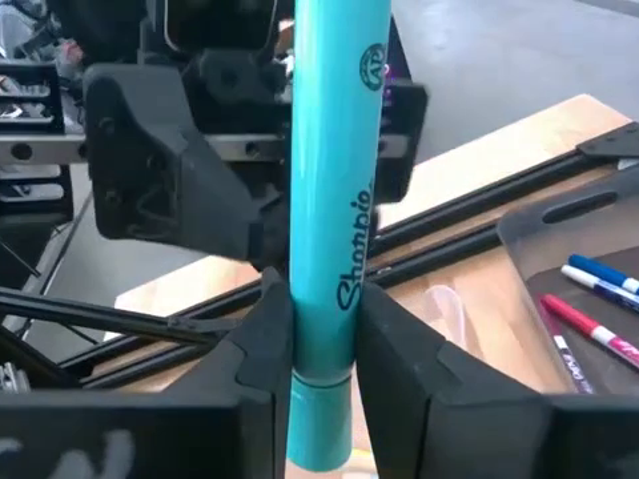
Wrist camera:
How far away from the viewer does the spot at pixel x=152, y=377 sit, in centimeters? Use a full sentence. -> In this image, the depth of the spot at pixel x=152, y=377 is roughly 52.2 cm.
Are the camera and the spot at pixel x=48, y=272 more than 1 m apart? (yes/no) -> yes
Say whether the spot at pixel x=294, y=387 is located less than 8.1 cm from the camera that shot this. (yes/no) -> no
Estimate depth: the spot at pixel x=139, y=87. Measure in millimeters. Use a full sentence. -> The estimated depth of the spot at pixel x=139, y=87 from the camera is 128 mm.
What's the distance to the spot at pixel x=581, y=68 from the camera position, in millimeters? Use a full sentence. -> Relative to the camera, the spot at pixel x=581, y=68 sits at a depth of 2159 mm.
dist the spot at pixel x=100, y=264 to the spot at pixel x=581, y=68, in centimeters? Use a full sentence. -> The Euclidean distance from the spot at pixel x=100, y=264 to the spot at pixel x=581, y=68 measures 277.2 cm.
